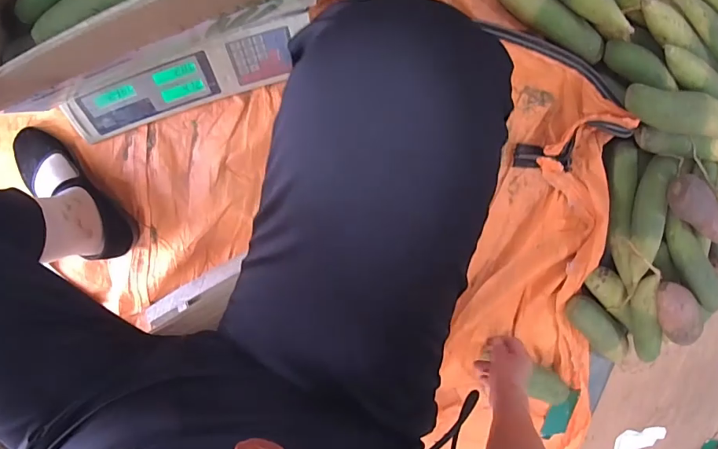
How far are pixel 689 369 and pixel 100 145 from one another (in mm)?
1186

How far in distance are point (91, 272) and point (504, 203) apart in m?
0.633

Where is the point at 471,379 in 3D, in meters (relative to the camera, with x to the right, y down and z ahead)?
(0.200, 0.260, 0.786)

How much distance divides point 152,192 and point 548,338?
67.4cm

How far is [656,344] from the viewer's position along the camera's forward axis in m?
0.686

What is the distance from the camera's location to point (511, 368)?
61.1cm

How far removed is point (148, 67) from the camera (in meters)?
0.527

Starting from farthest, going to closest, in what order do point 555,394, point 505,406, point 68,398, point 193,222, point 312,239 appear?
point 555,394 > point 193,222 > point 505,406 > point 68,398 > point 312,239

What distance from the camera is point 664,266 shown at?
64.6 centimetres

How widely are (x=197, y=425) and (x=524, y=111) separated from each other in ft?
1.981

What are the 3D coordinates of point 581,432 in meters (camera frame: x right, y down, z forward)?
(0.445, 0.384, 0.799)

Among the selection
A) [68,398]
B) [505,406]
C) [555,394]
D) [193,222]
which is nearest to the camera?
[68,398]

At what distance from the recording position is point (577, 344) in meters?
0.778

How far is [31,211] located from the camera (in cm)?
42.8

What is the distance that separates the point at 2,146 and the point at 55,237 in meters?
0.261

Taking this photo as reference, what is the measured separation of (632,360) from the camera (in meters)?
0.792

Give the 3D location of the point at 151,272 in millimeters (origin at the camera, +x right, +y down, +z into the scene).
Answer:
(-297, 66, 644)

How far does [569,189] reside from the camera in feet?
2.286

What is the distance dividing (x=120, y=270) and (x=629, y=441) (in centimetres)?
106.4

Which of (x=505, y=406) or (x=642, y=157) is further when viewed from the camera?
(x=642, y=157)

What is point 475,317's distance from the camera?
71.6cm

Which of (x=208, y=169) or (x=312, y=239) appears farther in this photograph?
(x=208, y=169)
